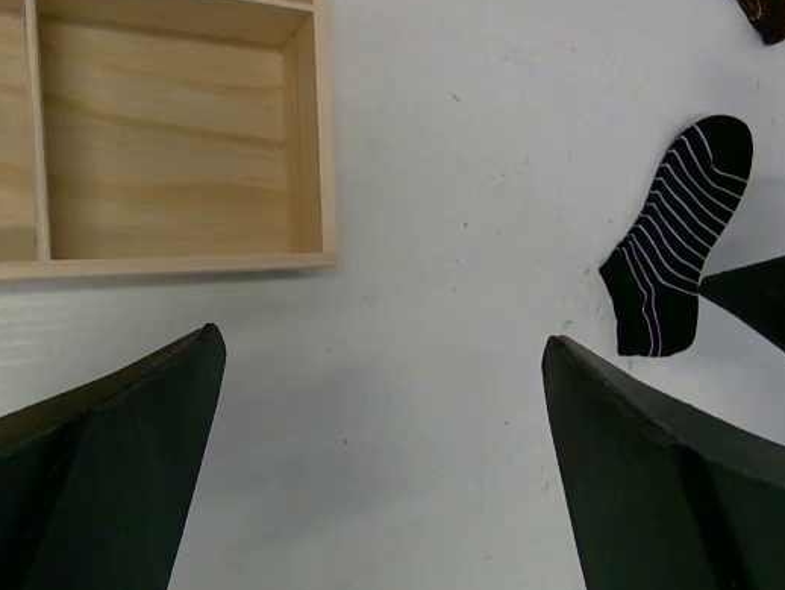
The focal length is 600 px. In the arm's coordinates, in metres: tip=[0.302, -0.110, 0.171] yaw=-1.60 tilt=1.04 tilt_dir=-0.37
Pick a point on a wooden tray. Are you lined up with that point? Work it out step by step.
Wooden tray: pixel (126, 97)
Where the gripper would land if it went straight down: (231, 329)
Offset right in the image ≈ -0.051 m
Offset up in the image ≈ 0.103 m
Image right, in the arm's axes = (cos(yaw), sin(yaw)) = (cos(-1.60), sin(-1.60)) = (-0.029, -1.000)
Image up, in the arm's axes = (-sin(yaw), cos(yaw)) = (1.000, -0.029)
Move = offset right · image right + offset up · image up = -0.051 · (-0.029, -1.000) + 0.103 · (1.000, -0.029) = (0.104, 0.048) m
Target = tip + move = (0.302, -0.110) + (0.104, 0.048) = (0.406, -0.062) m
Length of the move = √(0.104² + 0.048²) = 0.115 m
Lined up (within 0.02 m)? 0.115 ≥ 0.02, so no
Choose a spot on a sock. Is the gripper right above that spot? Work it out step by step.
Sock: pixel (652, 272)
Where the gripper would land if it went straight down: (231, 329)
Offset right in the image ≈ 0.300 m
Offset up in the image ≈ 0.041 m
Image right, in the arm's axes = (cos(yaw), sin(yaw)) = (cos(-1.60), sin(-1.60)) = (-0.029, -1.000)
Image up, in the arm's axes = (-sin(yaw), cos(yaw)) = (1.000, -0.029)
Move = offset right · image right + offset up · image up = 0.300 · (-0.029, -1.000) + 0.041 · (1.000, -0.029) = (0.032, -0.301) m
Target = tip + move = (0.302, -0.110) + (0.032, -0.301) = (0.334, -0.411) m
Length of the move = √(0.032² + (-0.301)²) = 0.303 m
Lined up (within 0.02 m)? 0.303 ≥ 0.02, so no
